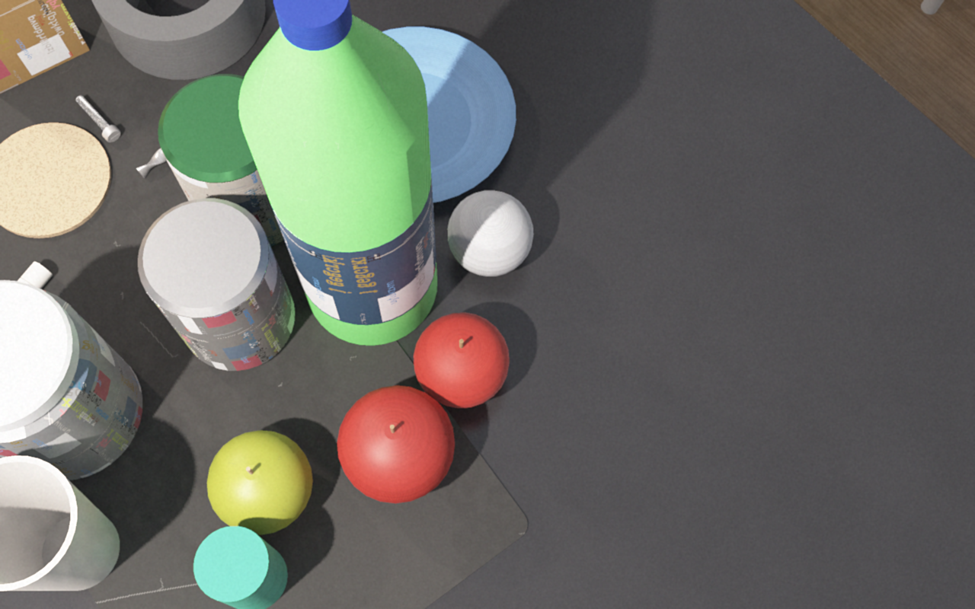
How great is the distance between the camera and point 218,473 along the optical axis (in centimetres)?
61.7

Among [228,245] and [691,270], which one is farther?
[691,270]

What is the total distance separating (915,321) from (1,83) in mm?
656

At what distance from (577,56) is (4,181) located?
41.4 cm

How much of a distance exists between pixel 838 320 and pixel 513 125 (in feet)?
0.851

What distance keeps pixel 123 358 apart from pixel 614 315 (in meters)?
0.324

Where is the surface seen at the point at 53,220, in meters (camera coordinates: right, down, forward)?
(-0.295, -0.057, 0.722)

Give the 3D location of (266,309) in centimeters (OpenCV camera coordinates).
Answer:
(-13.1, 0.3, 63.1)

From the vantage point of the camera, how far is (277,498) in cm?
61.3

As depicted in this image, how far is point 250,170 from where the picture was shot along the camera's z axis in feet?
2.048

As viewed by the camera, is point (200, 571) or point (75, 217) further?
point (75, 217)

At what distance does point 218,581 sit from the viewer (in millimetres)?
579

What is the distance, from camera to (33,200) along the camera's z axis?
0.727 m

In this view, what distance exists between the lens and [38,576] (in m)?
0.539

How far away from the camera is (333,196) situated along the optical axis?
1.623ft

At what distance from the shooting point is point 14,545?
0.613 m
